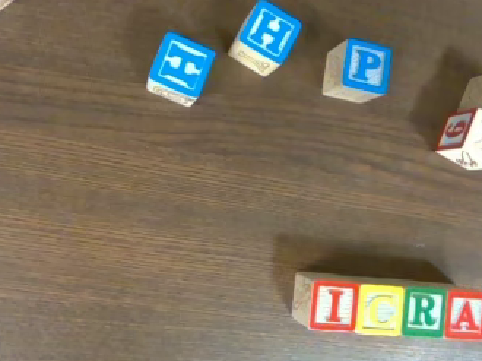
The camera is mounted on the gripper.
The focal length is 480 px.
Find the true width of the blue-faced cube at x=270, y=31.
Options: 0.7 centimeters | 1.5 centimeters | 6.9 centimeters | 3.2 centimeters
3.2 centimeters
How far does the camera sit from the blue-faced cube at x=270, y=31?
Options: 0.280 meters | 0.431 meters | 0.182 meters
0.280 meters
